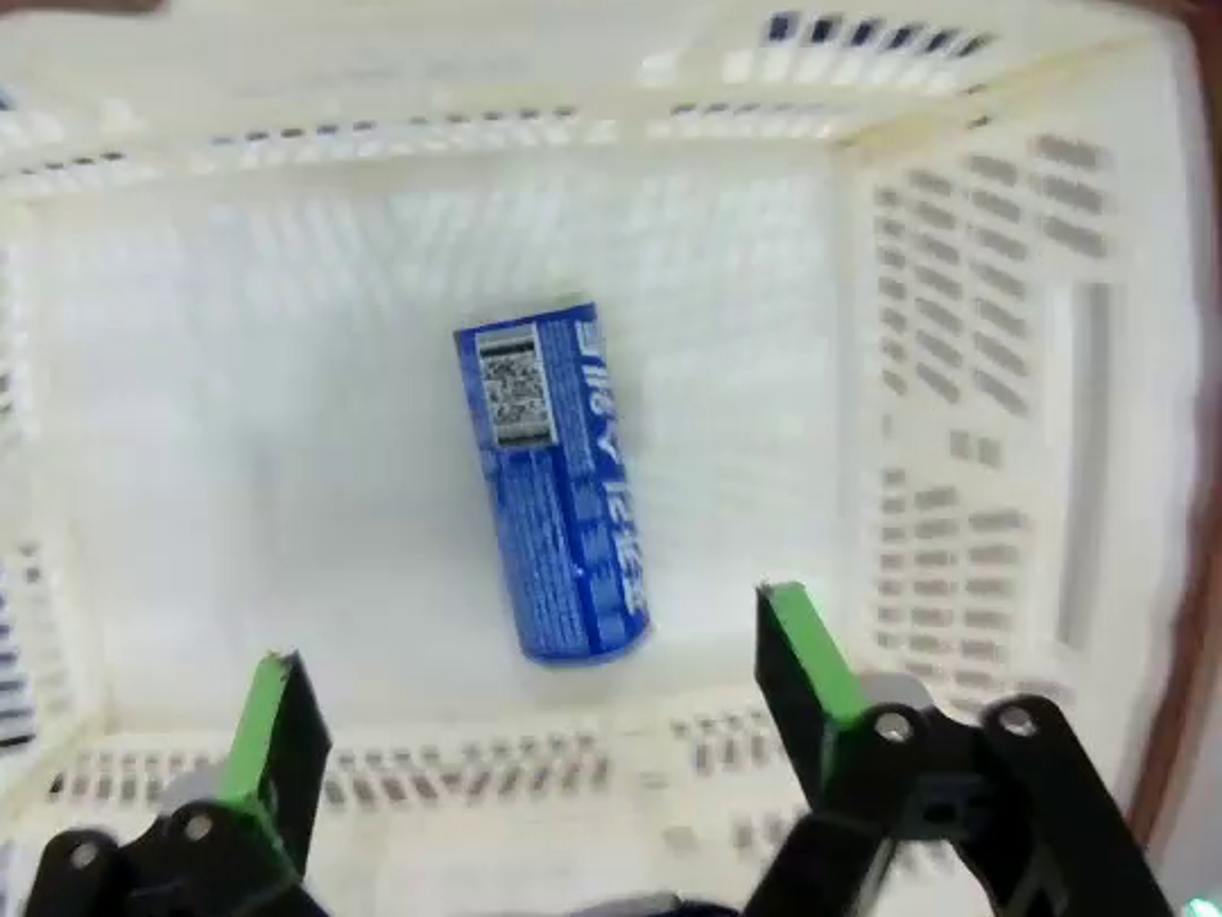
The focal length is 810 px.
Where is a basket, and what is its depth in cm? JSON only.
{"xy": [148, 209], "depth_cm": 29.7}
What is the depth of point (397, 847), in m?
0.247
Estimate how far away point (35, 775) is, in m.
0.264
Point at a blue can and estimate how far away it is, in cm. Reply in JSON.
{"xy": [535, 372], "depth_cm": 29.7}
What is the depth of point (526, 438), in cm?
30.0
